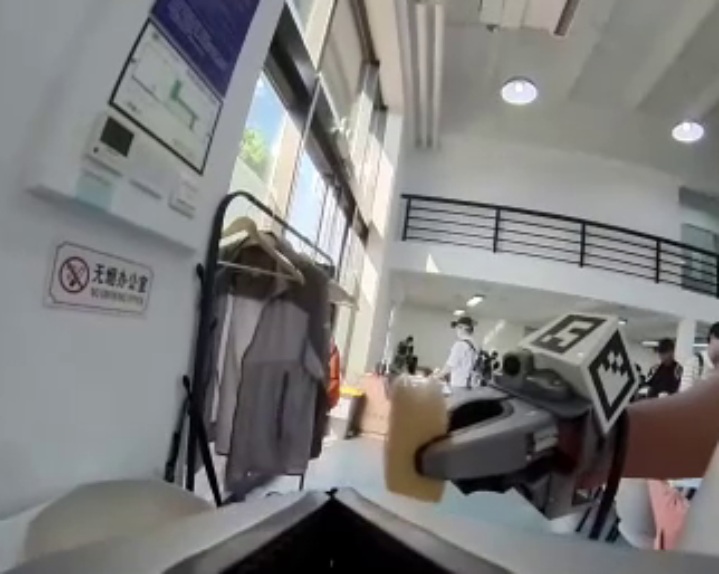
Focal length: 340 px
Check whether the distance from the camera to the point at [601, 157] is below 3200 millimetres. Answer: no
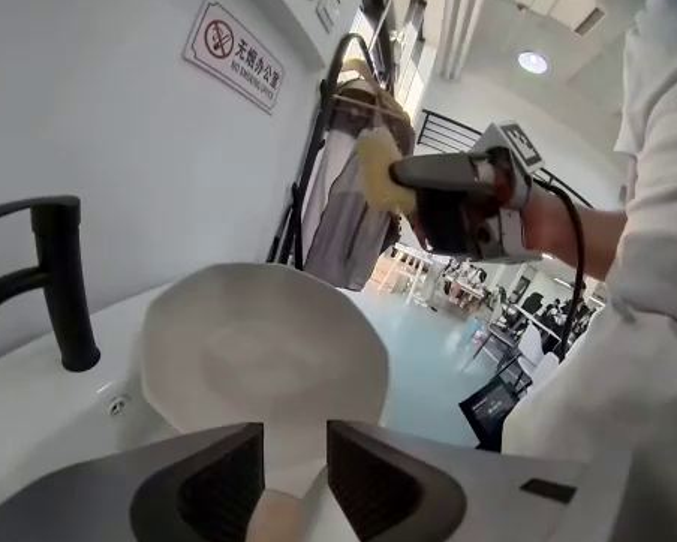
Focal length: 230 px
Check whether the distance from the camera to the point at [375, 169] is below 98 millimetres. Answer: no
